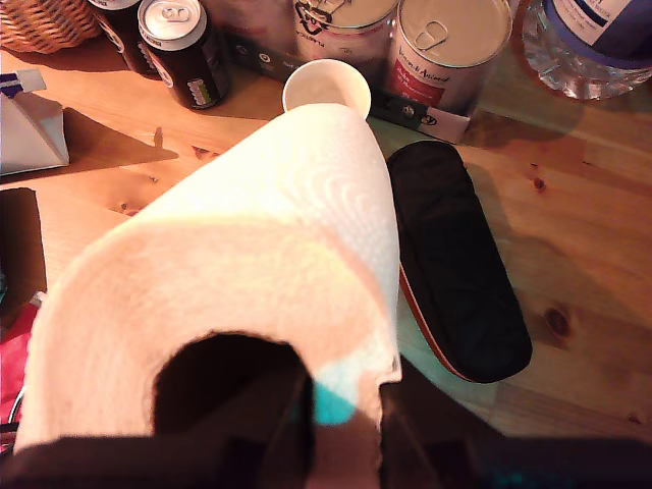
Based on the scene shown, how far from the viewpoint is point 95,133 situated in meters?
0.498

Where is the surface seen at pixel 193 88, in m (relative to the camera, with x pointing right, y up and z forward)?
(-0.139, 0.158, 0.461)

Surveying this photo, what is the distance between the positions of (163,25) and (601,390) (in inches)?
20.78

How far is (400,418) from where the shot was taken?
86 mm

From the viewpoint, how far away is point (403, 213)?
44.3 cm

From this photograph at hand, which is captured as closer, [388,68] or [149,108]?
[388,68]

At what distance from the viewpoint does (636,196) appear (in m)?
0.498

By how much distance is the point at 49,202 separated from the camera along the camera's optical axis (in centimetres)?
47.8

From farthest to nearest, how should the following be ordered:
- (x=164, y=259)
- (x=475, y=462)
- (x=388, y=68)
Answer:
(x=388, y=68), (x=164, y=259), (x=475, y=462)

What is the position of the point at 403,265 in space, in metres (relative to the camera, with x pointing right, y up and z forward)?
(0.068, -0.018, 0.441)

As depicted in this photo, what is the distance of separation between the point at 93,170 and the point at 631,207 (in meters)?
0.572

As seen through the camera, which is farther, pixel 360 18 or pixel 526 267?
pixel 526 267

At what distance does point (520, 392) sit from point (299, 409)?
409 mm

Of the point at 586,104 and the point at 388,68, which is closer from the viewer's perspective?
the point at 388,68

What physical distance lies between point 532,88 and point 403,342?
32.6 centimetres

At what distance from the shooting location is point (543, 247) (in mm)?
481

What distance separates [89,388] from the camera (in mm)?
100

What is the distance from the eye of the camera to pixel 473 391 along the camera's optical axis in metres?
0.445

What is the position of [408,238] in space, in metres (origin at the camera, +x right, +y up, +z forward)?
(0.072, 0.008, 0.440)

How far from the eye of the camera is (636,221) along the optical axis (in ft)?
1.612

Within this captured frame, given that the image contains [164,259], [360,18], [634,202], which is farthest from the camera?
[634,202]

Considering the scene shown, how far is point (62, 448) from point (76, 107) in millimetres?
542

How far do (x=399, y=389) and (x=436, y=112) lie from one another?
1.342ft
